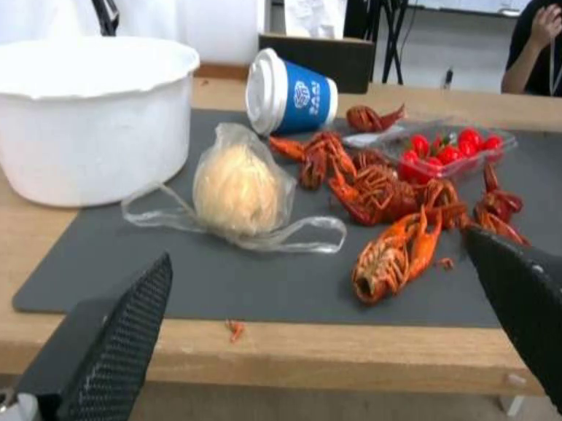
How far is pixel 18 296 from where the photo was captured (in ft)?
0.821

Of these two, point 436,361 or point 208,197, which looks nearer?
point 436,361

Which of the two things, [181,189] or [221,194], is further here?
[181,189]

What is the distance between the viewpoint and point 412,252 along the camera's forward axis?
0.298 metres

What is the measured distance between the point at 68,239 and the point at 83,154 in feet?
0.189

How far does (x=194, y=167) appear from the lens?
0.419 m

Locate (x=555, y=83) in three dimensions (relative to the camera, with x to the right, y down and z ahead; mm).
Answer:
(1354, -470, 1716)

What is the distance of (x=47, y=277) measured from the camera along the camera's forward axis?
0.267 m

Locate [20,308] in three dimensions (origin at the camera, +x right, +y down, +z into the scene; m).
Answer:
(-0.179, 0.050, 0.242)

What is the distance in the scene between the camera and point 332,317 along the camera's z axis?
0.253 metres

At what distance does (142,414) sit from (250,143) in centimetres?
105.6

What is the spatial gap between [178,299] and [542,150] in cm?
54.7

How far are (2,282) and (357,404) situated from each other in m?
1.136

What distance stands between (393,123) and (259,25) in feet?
1.160

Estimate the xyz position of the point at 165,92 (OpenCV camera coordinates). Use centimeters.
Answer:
(-10.7, -8.2, 33.3)

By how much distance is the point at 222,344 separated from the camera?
0.765ft

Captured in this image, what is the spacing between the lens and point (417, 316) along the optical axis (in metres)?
0.255

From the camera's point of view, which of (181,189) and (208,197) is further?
(181,189)

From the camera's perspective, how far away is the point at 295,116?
0.492 metres

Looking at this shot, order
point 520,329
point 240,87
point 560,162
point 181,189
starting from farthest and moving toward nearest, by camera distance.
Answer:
point 240,87
point 560,162
point 181,189
point 520,329

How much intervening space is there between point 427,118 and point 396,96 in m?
0.119

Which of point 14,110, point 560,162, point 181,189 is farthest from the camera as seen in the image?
point 560,162

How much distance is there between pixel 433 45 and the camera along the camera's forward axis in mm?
2638
